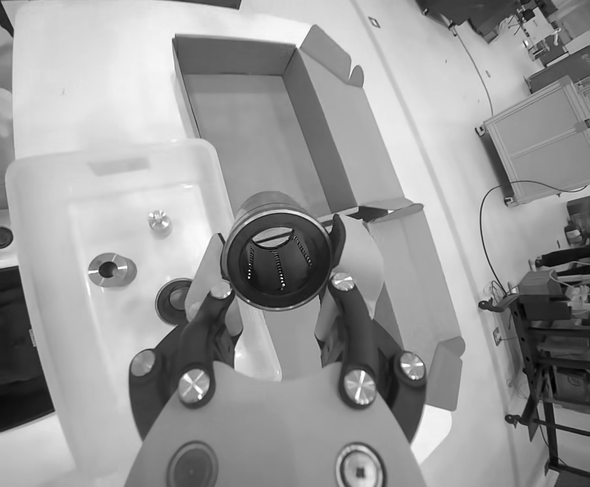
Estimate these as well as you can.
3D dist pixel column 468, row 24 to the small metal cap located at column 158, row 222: 234.2 inches
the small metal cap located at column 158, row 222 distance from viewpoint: 10.5 inches
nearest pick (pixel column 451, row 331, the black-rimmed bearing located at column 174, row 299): the black-rimmed bearing located at column 174, row 299
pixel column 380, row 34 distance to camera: 73.1 inches
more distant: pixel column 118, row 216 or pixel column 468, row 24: pixel column 468, row 24
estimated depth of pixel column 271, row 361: 9.4 inches
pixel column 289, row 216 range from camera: 3.8 inches
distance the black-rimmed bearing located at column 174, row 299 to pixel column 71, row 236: 6.4 inches
